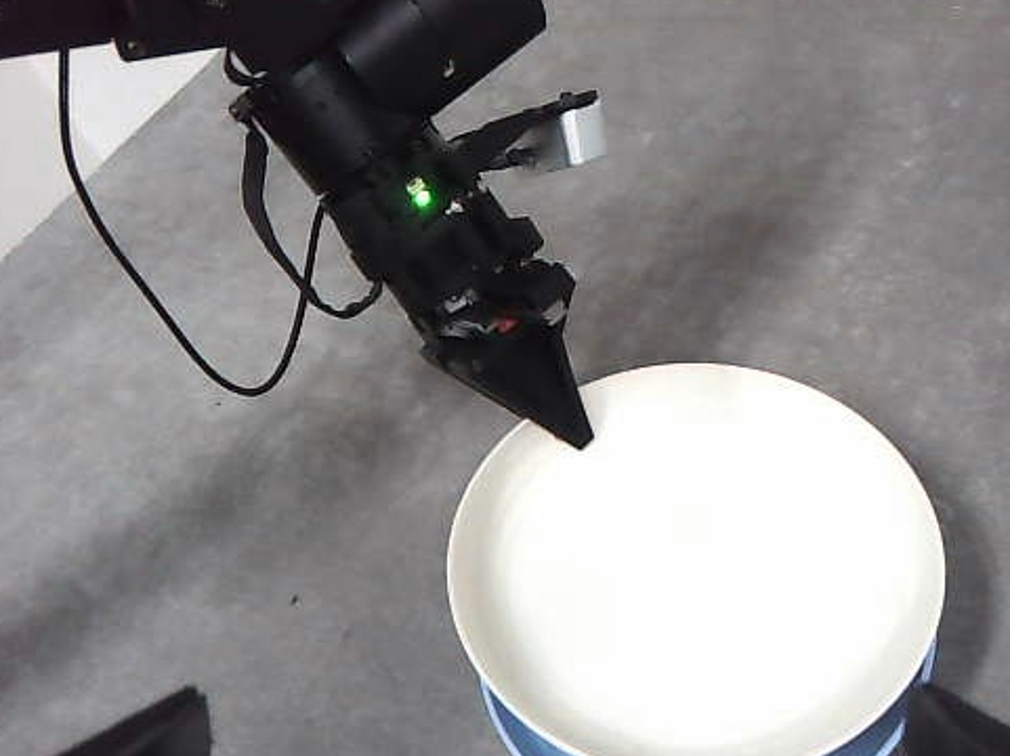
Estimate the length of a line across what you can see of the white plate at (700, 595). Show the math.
True size ≈ 20.1 cm
Opposite edges: (448, 572), (943, 572)
Apparent size = 943 - 448 = 495 px
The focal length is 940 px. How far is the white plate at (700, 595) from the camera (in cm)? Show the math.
Distance from the camera = focal length × true size / apparent size = 940 × 20.1 / 495 = 38.2 cm
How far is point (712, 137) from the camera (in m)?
0.64
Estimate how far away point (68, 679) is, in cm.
51.9
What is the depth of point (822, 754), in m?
0.35
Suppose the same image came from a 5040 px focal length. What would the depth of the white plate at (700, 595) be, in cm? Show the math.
Distance from the camera = focal length × true size / apparent size = 5040 × 20.1 / 495 = 204.7 cm
